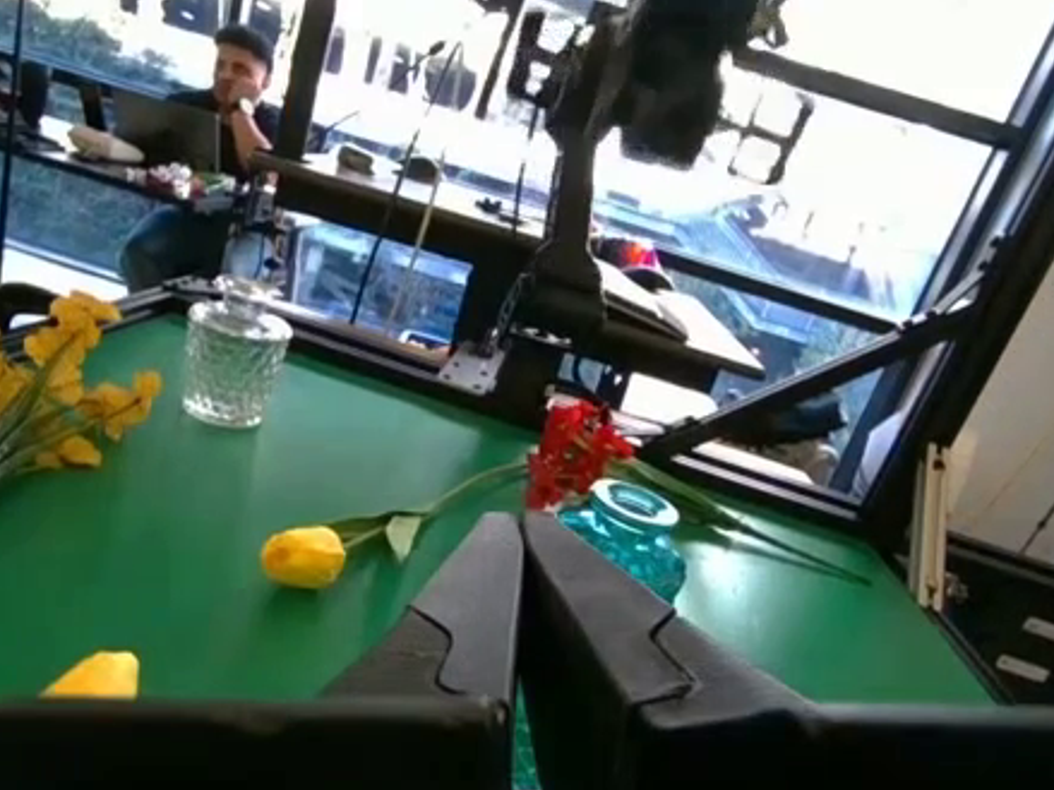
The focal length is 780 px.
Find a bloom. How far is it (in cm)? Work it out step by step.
Position in the image: (303, 551)
Edges: (262, 557), (344, 557)
Span in the image = 344 - 262 = 82 px
Actual span ≈ 4.1 cm
Depth = focal length · actual span / span in the image = 780 · 4.1 / 82 = 39.0 cm
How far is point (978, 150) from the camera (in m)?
3.173
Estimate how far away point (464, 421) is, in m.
0.723
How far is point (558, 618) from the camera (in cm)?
8.0
